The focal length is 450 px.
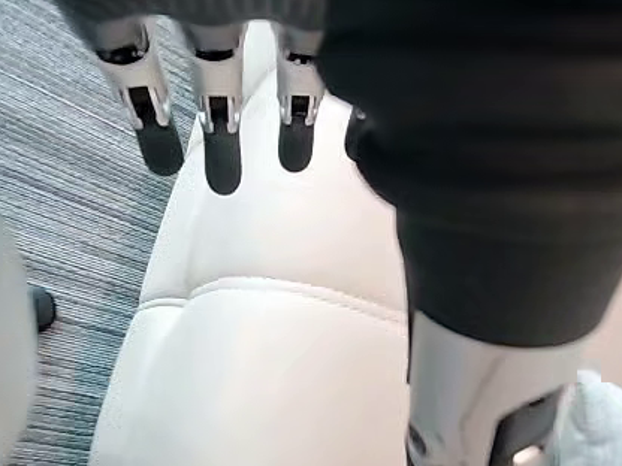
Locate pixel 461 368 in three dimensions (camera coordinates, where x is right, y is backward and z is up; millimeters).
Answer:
(23, -69, -21)

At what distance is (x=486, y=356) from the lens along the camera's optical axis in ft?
0.22

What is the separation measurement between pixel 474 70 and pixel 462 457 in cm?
6.4

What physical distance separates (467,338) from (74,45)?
0.71 meters

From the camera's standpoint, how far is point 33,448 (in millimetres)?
482

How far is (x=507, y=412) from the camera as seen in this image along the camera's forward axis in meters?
0.07

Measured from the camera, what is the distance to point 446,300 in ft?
0.21

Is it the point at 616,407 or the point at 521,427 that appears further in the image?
the point at 616,407

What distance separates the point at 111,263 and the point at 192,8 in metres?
0.58

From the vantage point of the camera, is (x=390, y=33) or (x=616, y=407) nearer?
(x=390, y=33)

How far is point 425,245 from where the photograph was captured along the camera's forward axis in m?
0.06

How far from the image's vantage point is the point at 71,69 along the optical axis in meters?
0.62

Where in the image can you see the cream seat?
(266, 399)

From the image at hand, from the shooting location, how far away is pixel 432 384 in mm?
75

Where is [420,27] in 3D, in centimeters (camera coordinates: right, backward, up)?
(1.1, -5.1, 2.2)

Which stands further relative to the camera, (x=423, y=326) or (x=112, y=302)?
(x=112, y=302)

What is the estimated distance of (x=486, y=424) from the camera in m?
0.07

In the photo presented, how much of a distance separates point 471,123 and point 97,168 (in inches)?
25.29
